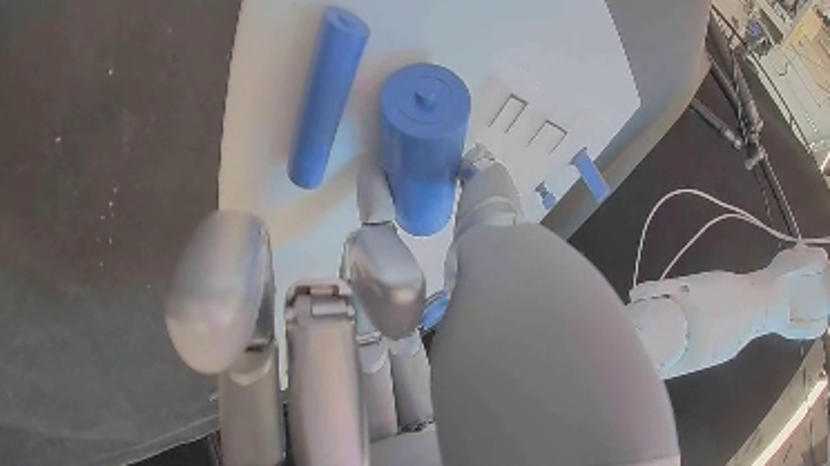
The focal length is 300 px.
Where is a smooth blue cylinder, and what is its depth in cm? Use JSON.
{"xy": [340, 41], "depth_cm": 7.0}
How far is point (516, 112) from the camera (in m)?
0.149
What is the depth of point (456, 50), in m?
0.113
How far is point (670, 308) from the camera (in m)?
0.331
